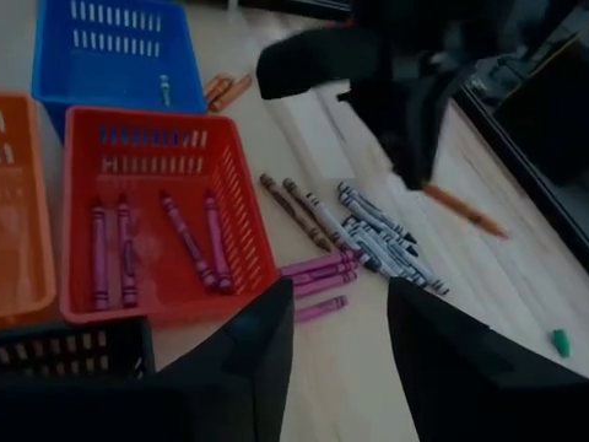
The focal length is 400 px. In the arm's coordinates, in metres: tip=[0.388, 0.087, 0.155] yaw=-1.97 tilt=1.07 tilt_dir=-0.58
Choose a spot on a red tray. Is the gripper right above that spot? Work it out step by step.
Red tray: at (239, 221)
Where the gripper would land: (231, 424)
Error right in the image ≈ -0.016 m
Error up in the image ≈ 0.120 m
Image right, in the arm's axes = (cos(yaw), sin(yaw)) = (cos(-1.97), sin(-1.97)) = (-0.389, -0.921)
Image up, in the arm's axes = (-sin(yaw), cos(yaw)) = (0.921, -0.389)
Move = error right × image right + error up × image up = -0.016 × (-0.389, -0.921) + 0.120 × (0.921, -0.389) = (0.117, -0.032) m
Goal = tip + move = (0.388, 0.087) + (0.117, -0.032) = (0.505, 0.055) m
Length of the move = √(0.117² + (-0.032)²) = 0.121 m
Lined up (within 0.02 m)? 0.121 ≥ 0.02, so no
